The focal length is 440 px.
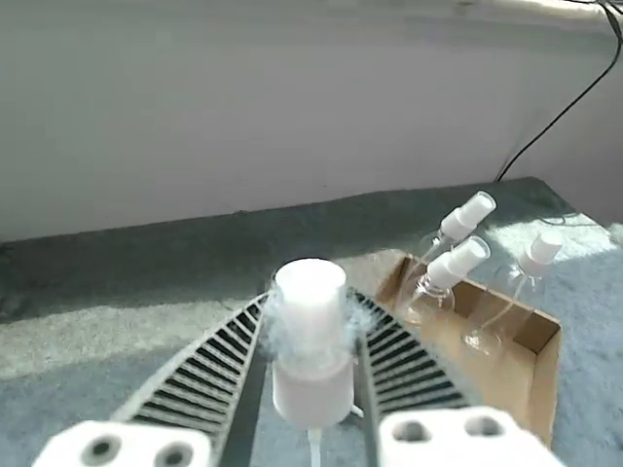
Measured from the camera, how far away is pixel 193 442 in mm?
71

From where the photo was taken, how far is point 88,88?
0.372m

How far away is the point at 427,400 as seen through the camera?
85mm

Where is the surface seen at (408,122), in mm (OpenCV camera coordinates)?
(119, -136, 539)

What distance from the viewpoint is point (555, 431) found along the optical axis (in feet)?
1.164

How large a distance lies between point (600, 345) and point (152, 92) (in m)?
0.495

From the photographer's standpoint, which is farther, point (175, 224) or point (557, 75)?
point (557, 75)

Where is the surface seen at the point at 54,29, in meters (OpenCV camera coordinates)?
(-0.198, -0.156, 0.338)

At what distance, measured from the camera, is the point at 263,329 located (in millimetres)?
113

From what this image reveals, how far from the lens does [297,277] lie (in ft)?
0.357

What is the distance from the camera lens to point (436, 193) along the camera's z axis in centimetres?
63.6

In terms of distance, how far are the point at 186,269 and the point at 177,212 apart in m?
0.072

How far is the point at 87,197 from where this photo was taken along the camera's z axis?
1.400 ft

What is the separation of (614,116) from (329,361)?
2.546 feet

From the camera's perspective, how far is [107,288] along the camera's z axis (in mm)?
411

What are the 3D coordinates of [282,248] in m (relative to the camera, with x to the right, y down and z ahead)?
(-0.032, 0.018, 0.490)

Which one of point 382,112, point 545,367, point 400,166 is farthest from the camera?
point 400,166

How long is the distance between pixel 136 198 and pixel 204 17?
188 millimetres

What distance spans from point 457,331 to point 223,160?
292 millimetres

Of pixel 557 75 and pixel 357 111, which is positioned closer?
pixel 357 111

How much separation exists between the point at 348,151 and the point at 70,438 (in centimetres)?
48.3

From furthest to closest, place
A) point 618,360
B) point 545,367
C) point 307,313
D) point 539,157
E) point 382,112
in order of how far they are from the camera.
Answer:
point 539,157 > point 382,112 > point 618,360 > point 545,367 > point 307,313

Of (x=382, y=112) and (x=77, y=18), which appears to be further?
(x=382, y=112)
